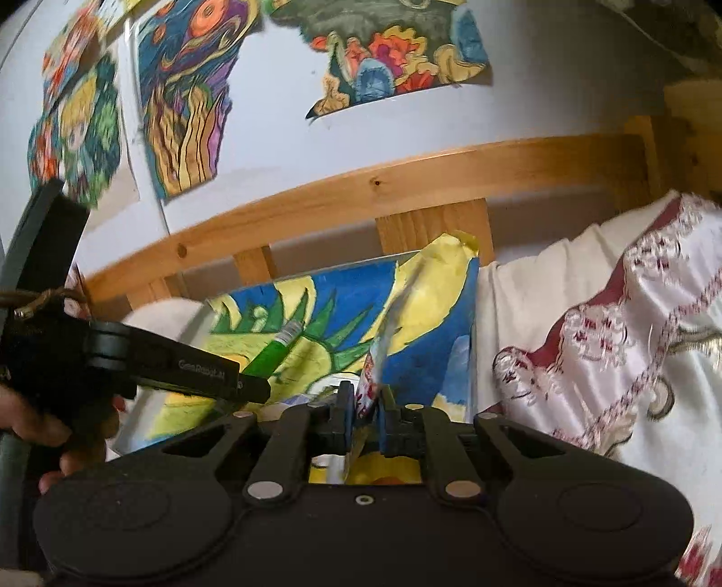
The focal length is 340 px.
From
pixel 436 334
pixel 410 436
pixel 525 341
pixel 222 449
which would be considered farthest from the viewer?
pixel 436 334

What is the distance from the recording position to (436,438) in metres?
0.077

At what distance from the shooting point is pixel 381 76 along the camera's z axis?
1.107 feet

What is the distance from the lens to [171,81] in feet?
1.226

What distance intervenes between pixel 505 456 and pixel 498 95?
403 mm

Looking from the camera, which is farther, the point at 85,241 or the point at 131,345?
the point at 85,241

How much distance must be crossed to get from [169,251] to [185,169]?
13.4cm

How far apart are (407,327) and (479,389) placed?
115 mm

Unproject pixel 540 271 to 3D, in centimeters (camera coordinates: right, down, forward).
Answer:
(14.1, -3.2, 24.5)

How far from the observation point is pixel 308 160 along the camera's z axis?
399 mm

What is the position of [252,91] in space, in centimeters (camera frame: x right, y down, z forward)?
(-15.4, -29.9, 37.0)

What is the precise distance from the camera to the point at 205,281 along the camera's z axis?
443mm

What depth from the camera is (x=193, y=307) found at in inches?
17.13

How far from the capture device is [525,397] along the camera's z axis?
0.158 meters

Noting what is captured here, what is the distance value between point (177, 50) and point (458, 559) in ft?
2.070

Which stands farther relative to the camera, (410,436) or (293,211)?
(293,211)

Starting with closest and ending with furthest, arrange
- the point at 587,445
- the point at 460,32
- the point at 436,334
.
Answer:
the point at 587,445, the point at 436,334, the point at 460,32

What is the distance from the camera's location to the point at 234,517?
0.046 m

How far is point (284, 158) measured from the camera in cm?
40.4

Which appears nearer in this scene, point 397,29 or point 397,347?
point 397,347

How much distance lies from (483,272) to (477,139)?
7.99 inches

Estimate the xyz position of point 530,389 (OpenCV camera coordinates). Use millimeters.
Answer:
(88, 42, 160)

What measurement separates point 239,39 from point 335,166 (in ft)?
0.837
